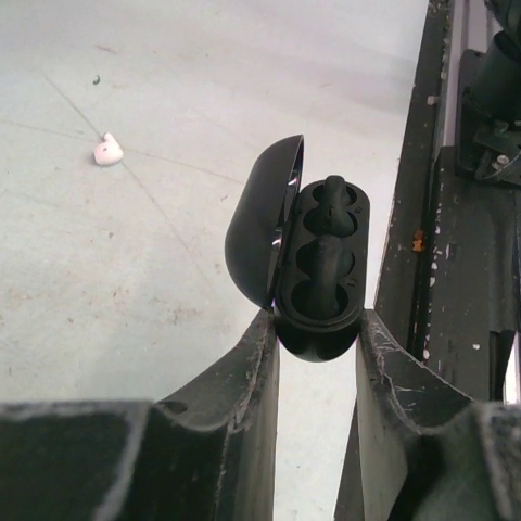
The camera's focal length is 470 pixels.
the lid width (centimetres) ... 1.4
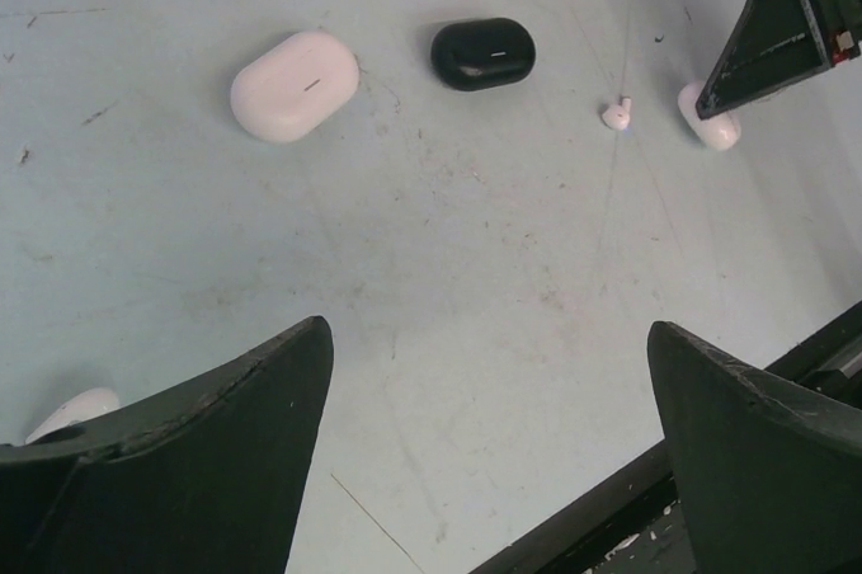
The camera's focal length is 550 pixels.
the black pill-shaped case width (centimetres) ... 3.8
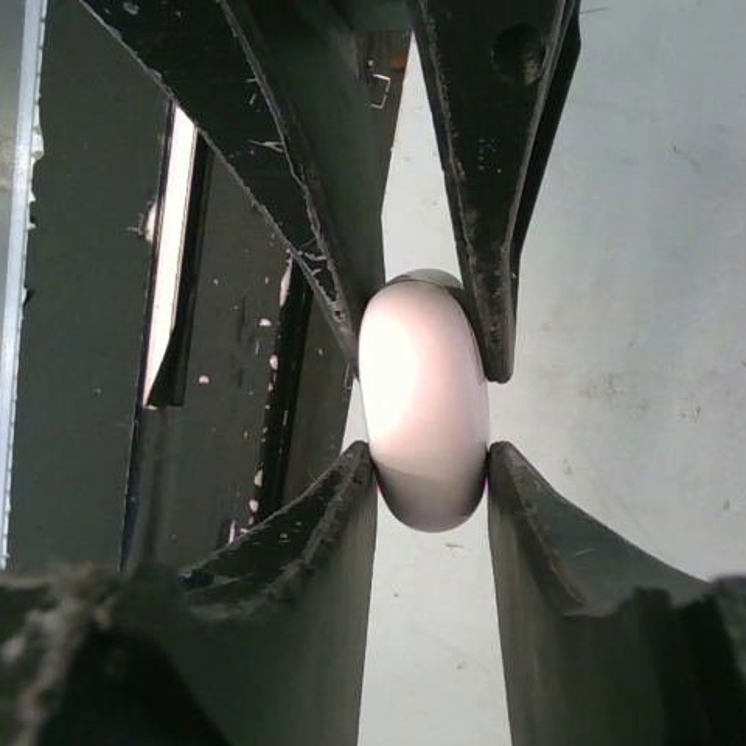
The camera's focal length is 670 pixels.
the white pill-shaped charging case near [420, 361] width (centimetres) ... 2.5
